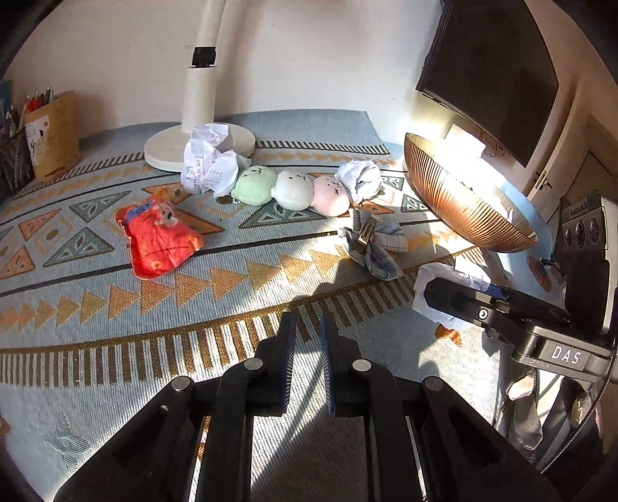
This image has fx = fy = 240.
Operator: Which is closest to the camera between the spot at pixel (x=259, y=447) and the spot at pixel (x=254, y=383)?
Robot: The spot at pixel (x=254, y=383) sits closer.
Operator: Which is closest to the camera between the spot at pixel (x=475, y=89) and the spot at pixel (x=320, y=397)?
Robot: The spot at pixel (x=320, y=397) sits closer.
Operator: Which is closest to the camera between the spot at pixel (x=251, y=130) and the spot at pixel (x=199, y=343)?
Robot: The spot at pixel (x=199, y=343) sits closer.
